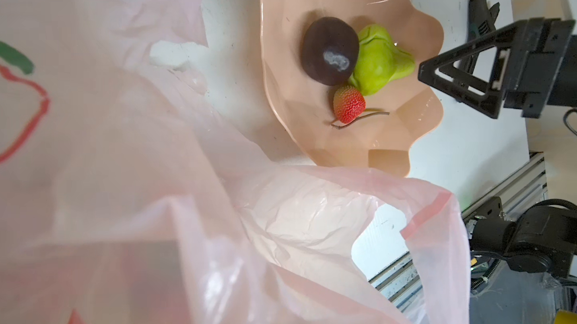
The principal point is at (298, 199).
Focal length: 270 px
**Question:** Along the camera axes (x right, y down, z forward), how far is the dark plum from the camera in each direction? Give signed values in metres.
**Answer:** (0.033, -0.162, 0.287)

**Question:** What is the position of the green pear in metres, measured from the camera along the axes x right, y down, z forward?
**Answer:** (0.103, -0.153, 0.315)

